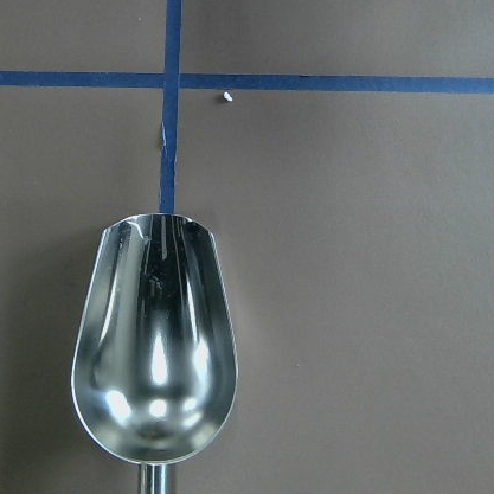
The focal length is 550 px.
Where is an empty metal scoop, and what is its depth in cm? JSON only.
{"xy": [155, 339], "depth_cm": 33.4}
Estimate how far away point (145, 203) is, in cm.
36.6
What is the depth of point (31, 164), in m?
0.370
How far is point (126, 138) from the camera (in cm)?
36.8
